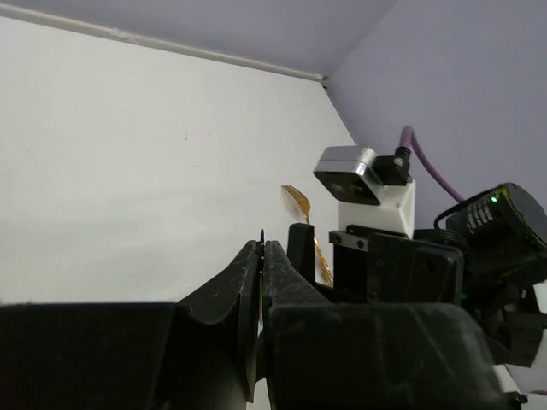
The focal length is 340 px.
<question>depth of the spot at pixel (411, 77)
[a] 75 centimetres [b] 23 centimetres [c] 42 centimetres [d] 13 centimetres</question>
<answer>a</answer>
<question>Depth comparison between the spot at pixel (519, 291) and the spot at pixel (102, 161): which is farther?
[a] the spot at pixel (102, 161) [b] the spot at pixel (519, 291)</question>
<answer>a</answer>
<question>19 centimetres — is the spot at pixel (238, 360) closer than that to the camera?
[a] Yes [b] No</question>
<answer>a</answer>
